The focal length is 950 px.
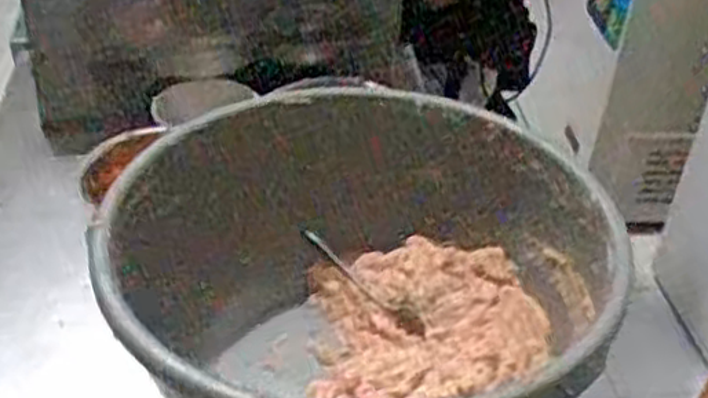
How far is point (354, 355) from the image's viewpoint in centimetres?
77.9

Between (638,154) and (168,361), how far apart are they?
1.72 metres

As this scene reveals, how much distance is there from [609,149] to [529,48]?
0.54 meters

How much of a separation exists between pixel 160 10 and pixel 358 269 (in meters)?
0.40

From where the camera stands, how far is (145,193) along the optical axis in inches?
29.05

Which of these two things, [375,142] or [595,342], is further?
[375,142]

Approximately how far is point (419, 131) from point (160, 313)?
267mm

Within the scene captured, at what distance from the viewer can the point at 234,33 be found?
1.11 meters

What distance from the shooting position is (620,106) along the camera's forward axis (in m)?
2.05

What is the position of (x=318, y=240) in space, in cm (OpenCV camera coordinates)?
(-3.0, 3.6, 82.3)

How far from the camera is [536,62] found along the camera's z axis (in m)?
1.74

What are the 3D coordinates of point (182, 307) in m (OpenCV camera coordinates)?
(-0.147, 0.094, 0.814)

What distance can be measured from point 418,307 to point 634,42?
1.48 m

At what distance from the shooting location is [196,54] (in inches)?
42.02

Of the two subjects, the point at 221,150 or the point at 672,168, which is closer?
the point at 221,150

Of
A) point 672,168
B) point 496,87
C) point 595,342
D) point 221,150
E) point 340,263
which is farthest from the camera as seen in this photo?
point 672,168

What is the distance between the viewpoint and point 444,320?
77.0 centimetres

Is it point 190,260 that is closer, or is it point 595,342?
point 595,342

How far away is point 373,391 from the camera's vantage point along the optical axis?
68.2cm

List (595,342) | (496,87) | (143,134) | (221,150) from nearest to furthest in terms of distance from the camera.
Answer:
(595,342)
(221,150)
(143,134)
(496,87)

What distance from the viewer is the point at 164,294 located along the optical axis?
79.4cm

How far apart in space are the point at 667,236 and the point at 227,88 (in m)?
1.30

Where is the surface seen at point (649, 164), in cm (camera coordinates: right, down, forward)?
(65.2, -7.5, 211.1)
